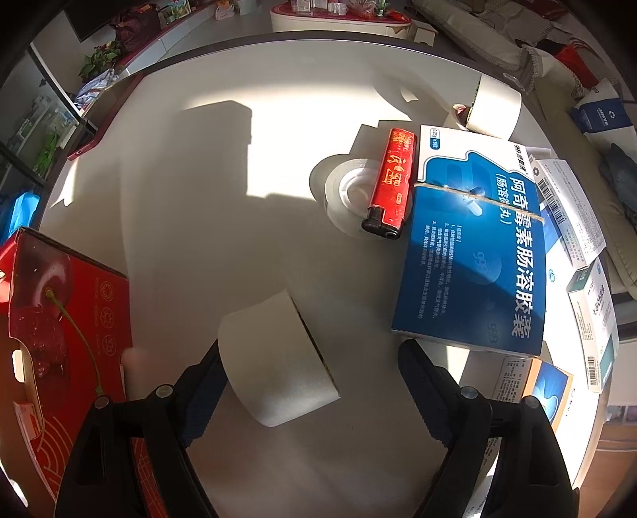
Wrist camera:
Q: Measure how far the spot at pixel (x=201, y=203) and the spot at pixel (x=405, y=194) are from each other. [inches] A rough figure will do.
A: 4 in
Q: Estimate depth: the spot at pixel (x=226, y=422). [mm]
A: 98 mm
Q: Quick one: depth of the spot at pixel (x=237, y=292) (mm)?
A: 114 mm
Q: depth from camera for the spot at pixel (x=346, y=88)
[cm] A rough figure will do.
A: 16 cm
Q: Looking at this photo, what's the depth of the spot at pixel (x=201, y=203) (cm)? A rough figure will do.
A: 13 cm
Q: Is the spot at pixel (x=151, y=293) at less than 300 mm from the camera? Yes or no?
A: Yes
